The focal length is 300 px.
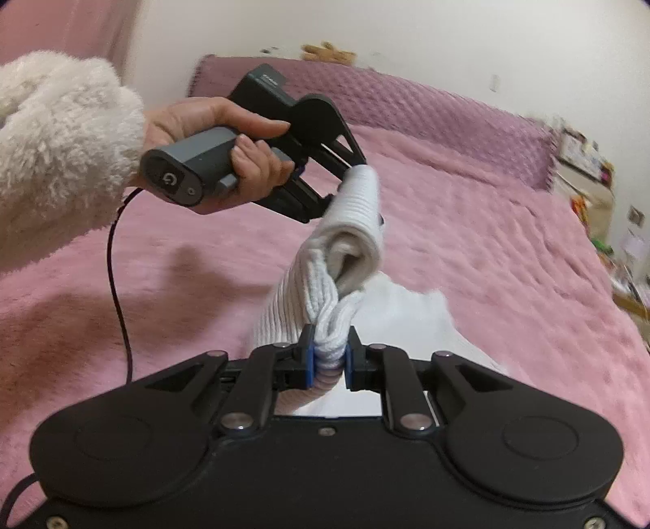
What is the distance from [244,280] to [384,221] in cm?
45.5

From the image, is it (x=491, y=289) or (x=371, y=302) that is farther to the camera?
(x=491, y=289)

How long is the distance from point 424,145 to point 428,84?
54.3 cm

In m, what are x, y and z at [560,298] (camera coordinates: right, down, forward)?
(0.524, 0.074, 0.528)

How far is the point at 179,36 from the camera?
46.78 inches

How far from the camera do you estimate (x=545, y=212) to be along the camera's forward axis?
882 millimetres

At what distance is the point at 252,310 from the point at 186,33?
1.781 metres

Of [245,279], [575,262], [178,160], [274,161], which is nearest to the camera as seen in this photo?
[178,160]

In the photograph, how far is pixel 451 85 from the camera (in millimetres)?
1379

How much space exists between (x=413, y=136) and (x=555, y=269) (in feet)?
2.939

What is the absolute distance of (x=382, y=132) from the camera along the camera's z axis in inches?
47.57

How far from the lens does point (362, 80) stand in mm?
1294

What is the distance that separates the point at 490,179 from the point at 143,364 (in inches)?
52.34

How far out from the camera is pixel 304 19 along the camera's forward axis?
1387 mm

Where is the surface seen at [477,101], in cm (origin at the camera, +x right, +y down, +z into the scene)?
(75.7, -81.4, 122.7)

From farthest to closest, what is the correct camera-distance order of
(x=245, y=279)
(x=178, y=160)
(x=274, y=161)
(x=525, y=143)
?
1. (x=525, y=143)
2. (x=245, y=279)
3. (x=274, y=161)
4. (x=178, y=160)

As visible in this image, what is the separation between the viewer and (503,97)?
4.305 feet

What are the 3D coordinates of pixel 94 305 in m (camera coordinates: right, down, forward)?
(-0.244, 0.043, 0.250)

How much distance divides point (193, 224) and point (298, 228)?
189mm

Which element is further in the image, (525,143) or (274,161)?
(525,143)

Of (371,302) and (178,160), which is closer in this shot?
(178,160)

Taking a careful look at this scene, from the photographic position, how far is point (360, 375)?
94 mm

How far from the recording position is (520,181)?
46.80 inches
